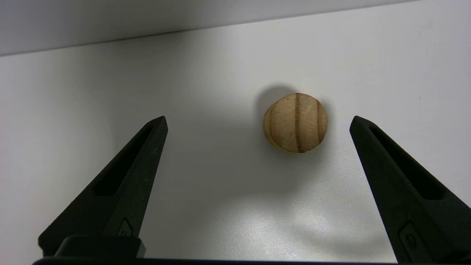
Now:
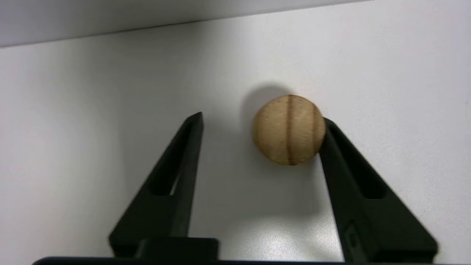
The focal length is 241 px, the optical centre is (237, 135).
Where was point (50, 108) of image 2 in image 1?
[49, 111]
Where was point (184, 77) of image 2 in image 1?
[172, 80]
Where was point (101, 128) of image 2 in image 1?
[97, 128]
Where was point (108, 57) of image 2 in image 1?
[102, 63]
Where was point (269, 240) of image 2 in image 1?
[251, 224]
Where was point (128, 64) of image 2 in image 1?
[121, 69]
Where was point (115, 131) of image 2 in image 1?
[109, 130]
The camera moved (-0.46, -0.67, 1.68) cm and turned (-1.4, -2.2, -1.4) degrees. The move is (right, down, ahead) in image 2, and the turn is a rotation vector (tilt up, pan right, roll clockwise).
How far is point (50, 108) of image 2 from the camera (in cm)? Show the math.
Same point in image 1: (49, 111)
Lens distortion: small
Without the rotation = (49, 111) rotated by (1.4, 2.2, 1.4) degrees = (64, 101)
Shift in x = 64 - 50 = 14 px
Pixels from centre = 64 - 237 = -173 px
Depth = (focal length * move right - pixels from centre * move ahead) / shift = (241 * (-0.46) - (-173) * 1.68) / 14 = (-110.86 - (-290.64)) / 14 = 179.78 / 14 = 12.8 cm
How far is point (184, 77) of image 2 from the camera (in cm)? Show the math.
Same point in image 1: (172, 80)
Lens distortion: small
Without the rotation = (172, 80) rotated by (1.4, 2.2, 1.4) degrees = (183, 73)
Shift in y = 73 - 77 = -4 px, too small to triangulate
Depth ~ 13.8 cm
